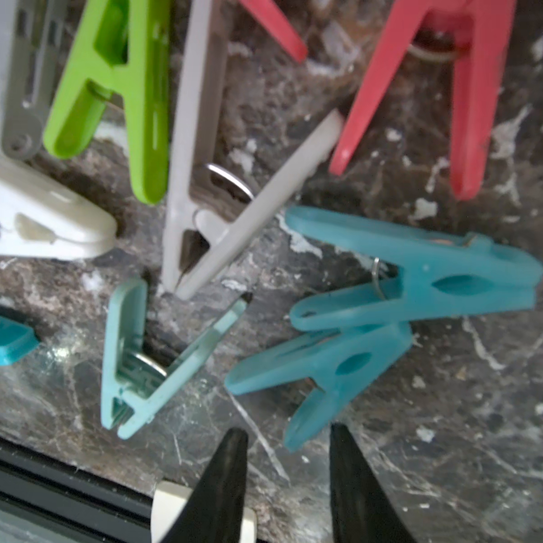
Which way and how far, horizontally and vertically, to line the fingers up with the teal clothespin at (333, 372)? Not visible? Then just say "null". -> right: 1.2 cm, up: 2.8 cm
